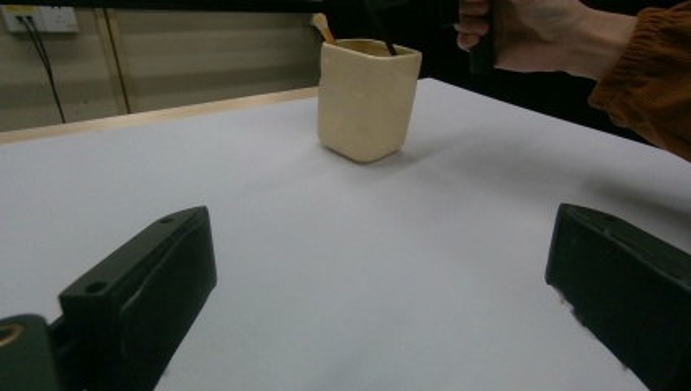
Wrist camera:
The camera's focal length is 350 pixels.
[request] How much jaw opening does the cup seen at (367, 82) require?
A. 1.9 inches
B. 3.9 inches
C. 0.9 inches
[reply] B. 3.9 inches
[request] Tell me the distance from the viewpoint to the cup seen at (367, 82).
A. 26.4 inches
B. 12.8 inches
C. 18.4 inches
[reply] B. 12.8 inches
